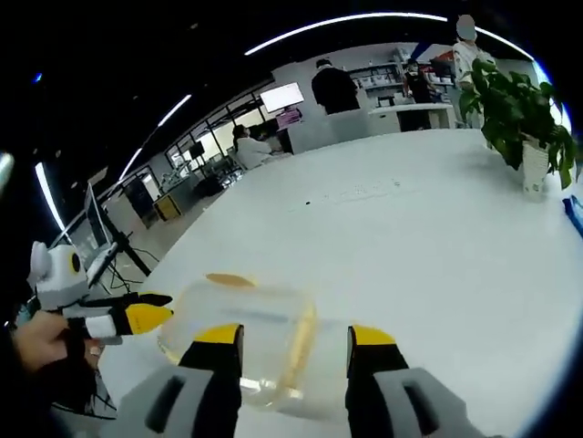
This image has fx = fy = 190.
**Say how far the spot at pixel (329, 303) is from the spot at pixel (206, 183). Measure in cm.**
approx. 458.4cm

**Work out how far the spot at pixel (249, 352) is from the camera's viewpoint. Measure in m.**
approx. 0.192m

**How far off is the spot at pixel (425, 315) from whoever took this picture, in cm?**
approx. 15.0cm

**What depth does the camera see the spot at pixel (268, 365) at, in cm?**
approx. 17.2cm

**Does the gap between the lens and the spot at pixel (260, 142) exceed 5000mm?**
no

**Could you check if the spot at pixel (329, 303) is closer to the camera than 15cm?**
no

